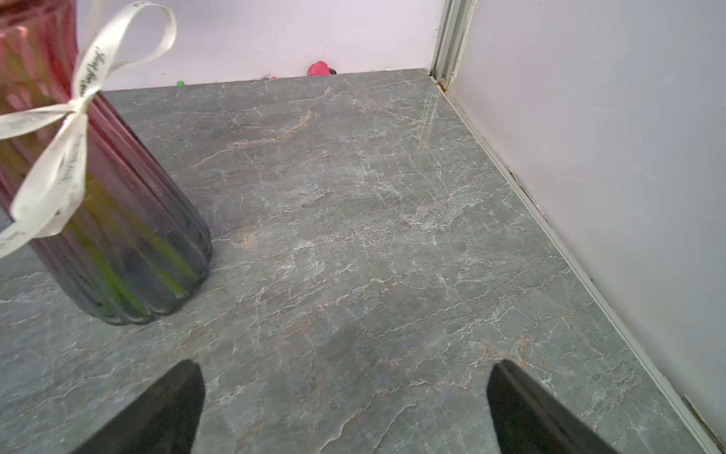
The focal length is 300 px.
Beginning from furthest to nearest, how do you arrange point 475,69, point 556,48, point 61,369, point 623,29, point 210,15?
point 475,69, point 210,15, point 556,48, point 623,29, point 61,369

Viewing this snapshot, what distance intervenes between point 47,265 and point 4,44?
0.135 meters

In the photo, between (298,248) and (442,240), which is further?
(442,240)

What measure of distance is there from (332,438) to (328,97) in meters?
0.409

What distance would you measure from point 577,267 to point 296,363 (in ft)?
0.916

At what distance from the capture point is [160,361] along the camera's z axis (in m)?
0.225

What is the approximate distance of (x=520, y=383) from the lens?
8.7 cm

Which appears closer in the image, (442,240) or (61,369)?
(61,369)

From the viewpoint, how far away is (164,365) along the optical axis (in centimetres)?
22.4

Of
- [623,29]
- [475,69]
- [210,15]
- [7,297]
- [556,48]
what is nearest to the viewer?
[7,297]

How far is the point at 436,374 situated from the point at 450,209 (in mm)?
165

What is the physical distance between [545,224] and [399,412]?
9.65 inches

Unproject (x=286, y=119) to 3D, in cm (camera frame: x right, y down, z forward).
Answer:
(-11.0, -14.4, 41.9)

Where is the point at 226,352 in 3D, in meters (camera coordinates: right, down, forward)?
(-0.107, 0.091, 0.234)

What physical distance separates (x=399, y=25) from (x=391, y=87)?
0.303ft

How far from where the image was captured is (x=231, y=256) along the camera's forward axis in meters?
0.282

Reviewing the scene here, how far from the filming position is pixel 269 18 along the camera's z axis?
16.82 inches

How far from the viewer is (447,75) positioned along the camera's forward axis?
1.728 feet

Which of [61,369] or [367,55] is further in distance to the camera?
[367,55]

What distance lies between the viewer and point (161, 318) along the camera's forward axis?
0.243m

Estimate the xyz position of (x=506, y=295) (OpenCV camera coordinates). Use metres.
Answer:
(0.129, 0.057, 0.289)

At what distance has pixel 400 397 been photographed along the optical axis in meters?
0.232

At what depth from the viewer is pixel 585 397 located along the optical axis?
0.246m
